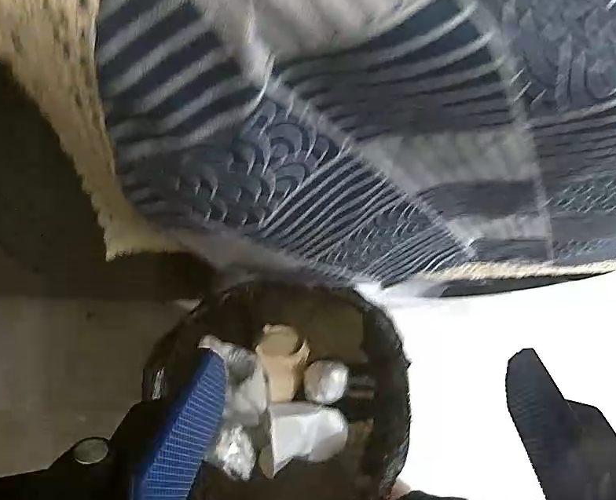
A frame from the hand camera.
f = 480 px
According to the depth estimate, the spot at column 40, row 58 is 119 mm from the camera.
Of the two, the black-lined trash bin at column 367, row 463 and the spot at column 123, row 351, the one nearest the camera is the black-lined trash bin at column 367, row 463.
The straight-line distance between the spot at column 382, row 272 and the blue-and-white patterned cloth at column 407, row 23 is 269 mm.
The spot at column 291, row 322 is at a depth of 504 mm.
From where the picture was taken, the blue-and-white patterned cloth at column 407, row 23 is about 127 mm away.
